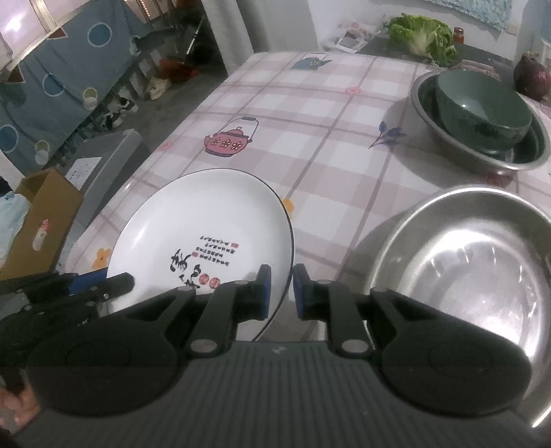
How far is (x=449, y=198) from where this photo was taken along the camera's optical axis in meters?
0.164

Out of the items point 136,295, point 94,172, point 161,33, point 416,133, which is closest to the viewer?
point 136,295

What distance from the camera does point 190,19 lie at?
4.878 ft

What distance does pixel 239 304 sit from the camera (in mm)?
88

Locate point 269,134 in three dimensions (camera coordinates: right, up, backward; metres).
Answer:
(-0.012, 0.094, -0.310)

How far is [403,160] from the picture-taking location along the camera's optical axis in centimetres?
23.6

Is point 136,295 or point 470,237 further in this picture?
point 136,295

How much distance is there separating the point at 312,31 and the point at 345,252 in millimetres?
1664

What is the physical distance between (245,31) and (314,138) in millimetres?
1401

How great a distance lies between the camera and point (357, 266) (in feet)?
0.626

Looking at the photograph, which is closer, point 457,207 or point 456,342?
point 456,342

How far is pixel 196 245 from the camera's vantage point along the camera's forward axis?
0.231 m

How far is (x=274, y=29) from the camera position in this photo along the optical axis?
1.335 metres

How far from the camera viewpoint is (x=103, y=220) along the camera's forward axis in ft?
1.007

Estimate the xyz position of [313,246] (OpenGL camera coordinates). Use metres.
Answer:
(0.028, -0.030, -0.211)

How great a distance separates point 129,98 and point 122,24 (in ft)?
2.352

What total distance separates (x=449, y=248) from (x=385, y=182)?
8.8 centimetres

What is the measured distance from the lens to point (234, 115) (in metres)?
0.359

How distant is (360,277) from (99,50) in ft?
7.833

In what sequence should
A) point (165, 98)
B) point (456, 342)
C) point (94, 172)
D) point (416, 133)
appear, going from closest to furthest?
1. point (456, 342)
2. point (416, 133)
3. point (94, 172)
4. point (165, 98)

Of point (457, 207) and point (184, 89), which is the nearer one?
point (457, 207)

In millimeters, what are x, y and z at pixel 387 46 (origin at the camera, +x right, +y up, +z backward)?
(249, 378, -465)

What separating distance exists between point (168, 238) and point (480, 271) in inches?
11.18
